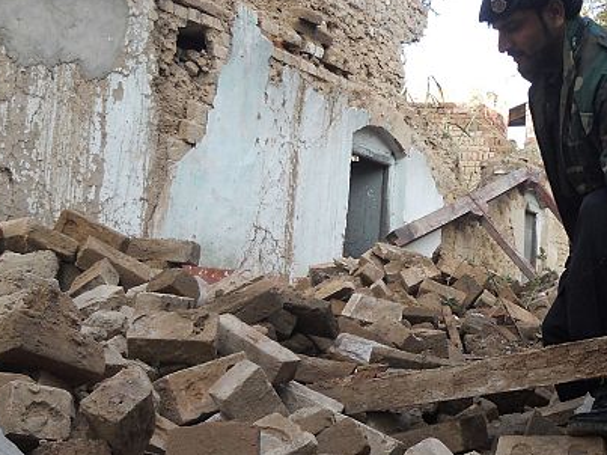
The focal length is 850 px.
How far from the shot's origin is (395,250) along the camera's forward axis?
865cm

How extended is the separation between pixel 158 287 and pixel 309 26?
21.6 feet

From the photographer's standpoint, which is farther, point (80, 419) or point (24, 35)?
point (24, 35)

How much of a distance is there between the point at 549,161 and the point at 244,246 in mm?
6049

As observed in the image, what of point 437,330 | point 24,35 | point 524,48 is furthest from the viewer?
point 24,35

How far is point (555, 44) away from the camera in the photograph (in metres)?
3.17

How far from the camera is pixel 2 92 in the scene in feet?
21.6

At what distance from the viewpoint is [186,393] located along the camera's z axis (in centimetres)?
307

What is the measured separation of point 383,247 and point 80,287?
4598 millimetres

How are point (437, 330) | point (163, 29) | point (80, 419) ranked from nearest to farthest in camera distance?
point (80, 419), point (437, 330), point (163, 29)

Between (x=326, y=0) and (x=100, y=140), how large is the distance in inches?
174

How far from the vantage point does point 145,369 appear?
3243 millimetres

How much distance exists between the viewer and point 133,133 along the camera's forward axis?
7.69 meters

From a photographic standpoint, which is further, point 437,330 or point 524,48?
point 437,330

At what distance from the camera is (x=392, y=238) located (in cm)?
1188

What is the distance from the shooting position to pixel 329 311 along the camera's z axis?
436cm

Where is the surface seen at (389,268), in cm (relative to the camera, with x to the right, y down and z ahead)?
(81, 39, 802)

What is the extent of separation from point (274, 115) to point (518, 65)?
6395mm

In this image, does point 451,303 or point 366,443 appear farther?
point 451,303

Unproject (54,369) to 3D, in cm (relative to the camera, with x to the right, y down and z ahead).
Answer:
(-84, 48, 290)

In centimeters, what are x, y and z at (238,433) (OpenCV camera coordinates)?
(-16, 52, 213)

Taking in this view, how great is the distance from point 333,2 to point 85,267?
6896 mm

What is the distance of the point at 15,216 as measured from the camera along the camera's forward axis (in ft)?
21.7
